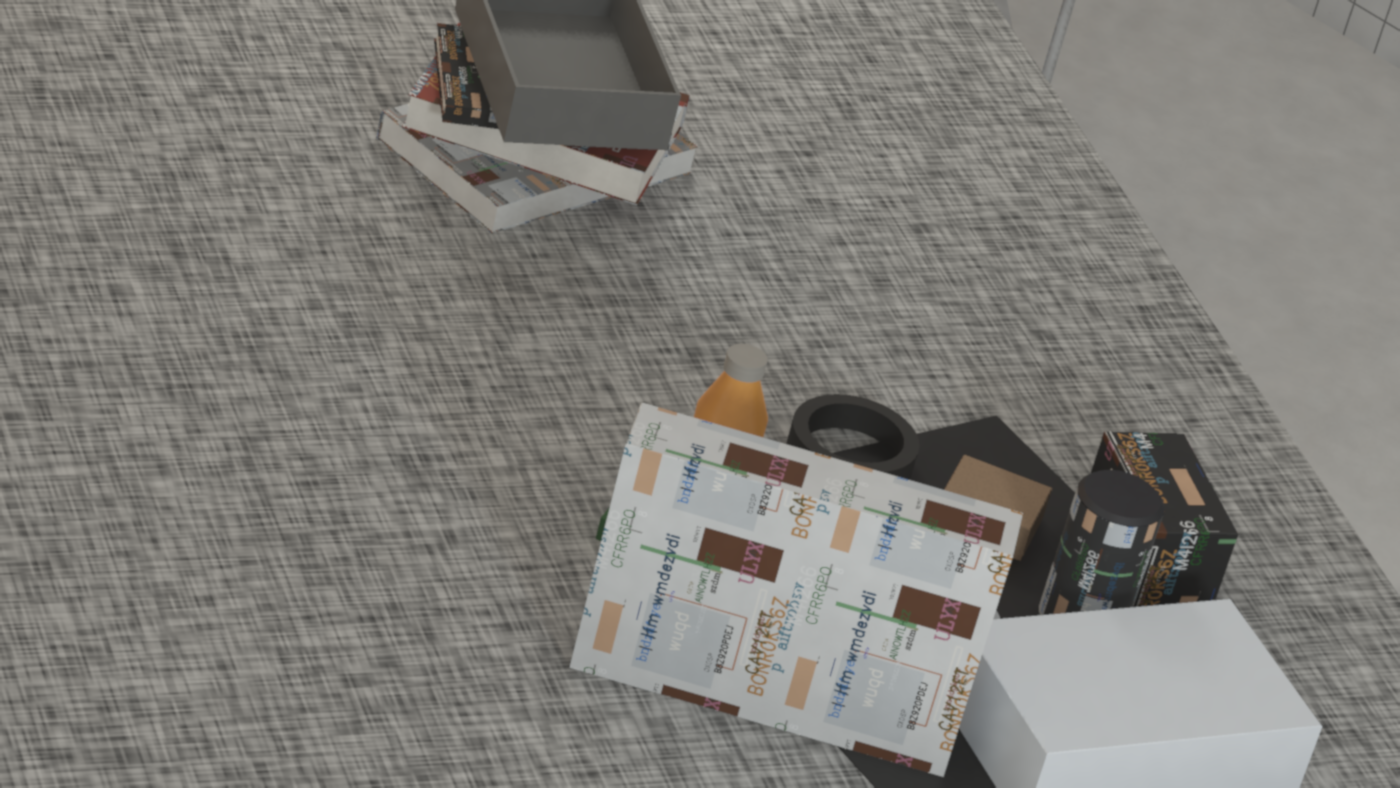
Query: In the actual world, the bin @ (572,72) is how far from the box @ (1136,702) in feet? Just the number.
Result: 2.7
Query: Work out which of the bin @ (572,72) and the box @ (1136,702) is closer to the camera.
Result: box
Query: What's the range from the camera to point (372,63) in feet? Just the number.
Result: 12.6
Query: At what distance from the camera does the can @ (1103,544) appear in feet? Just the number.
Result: 10.9
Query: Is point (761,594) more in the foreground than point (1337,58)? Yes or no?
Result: Yes.
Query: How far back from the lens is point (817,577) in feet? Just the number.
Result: 10.4
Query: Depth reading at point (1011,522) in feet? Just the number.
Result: 10.3
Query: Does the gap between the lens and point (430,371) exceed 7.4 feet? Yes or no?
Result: Yes.
